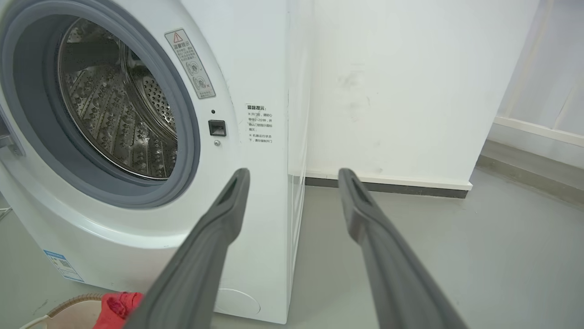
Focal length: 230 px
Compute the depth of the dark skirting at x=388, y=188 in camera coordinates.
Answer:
Its depth is about 0.966 metres.
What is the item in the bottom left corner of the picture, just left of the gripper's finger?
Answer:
It is a round container with red fabric in it.
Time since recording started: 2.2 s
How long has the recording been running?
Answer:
2.2 seconds
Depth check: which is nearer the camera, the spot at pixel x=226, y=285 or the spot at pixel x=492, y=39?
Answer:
Should be the spot at pixel x=226, y=285.
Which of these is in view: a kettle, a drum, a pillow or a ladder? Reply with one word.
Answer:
drum
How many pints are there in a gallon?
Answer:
8 pints
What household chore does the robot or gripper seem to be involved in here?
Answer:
doing laundry
